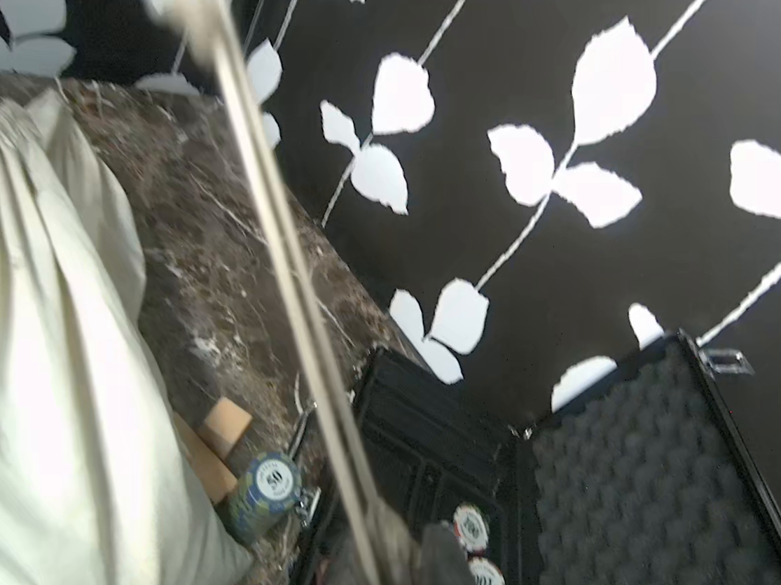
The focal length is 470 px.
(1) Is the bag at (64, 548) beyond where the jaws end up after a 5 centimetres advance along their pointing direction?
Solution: Yes.
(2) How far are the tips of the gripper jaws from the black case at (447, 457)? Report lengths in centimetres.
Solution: 42.7 centimetres.
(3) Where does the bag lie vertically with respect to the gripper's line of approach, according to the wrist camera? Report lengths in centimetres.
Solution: 11.3 centimetres down.
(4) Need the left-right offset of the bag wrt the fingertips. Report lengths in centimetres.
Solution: 15.3 centimetres left.
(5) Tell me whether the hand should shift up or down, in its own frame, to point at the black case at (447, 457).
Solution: Down.
